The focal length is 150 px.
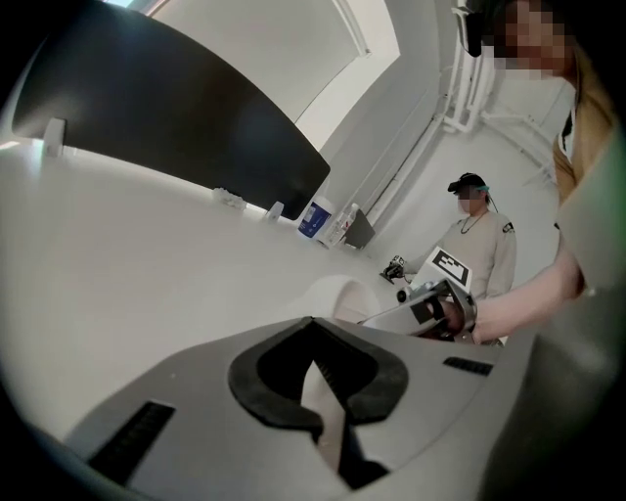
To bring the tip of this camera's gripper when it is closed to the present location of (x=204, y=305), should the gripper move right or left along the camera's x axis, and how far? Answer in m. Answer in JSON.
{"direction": "left", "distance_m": 0.106}

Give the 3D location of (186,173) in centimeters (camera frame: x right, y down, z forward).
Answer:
(-24.5, -14.7, 21.8)

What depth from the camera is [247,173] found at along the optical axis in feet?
1.02

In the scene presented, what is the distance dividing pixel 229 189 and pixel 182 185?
4.14 inches

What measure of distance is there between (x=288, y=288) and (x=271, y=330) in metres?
0.14

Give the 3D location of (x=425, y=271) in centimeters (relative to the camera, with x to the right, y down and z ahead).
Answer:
(14.2, 2.9, 15.5)

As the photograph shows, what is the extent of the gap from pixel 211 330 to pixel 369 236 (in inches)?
58.76

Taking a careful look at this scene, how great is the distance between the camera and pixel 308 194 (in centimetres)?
49.8

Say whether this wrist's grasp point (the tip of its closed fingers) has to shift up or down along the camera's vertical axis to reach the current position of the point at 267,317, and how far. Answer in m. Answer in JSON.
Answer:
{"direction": "down", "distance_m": 0.024}

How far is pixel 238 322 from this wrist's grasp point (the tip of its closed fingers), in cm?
8.2

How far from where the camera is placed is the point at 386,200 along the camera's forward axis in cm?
131.6

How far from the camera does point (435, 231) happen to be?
1430mm

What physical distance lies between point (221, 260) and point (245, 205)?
0.23 m

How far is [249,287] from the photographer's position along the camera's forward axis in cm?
17.2

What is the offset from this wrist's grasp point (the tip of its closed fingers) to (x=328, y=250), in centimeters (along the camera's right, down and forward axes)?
(5.7, -4.3, 45.9)

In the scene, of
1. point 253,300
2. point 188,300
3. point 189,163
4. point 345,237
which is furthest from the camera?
point 345,237

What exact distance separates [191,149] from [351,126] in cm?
59.0

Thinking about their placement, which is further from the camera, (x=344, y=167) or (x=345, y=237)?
(x=345, y=237)

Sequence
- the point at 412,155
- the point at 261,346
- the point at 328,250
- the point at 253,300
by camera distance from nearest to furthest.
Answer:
1. the point at 261,346
2. the point at 253,300
3. the point at 328,250
4. the point at 412,155

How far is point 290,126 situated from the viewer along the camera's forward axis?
292mm

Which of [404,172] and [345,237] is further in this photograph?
[404,172]

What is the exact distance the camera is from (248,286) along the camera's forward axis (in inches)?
6.79

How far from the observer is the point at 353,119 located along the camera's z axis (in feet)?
1.57

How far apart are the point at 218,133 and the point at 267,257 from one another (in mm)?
261

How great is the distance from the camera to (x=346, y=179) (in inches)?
31.16

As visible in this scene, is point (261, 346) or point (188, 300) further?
point (188, 300)

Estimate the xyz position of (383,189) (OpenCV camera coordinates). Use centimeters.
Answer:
(72.4, -59.2, 132.9)
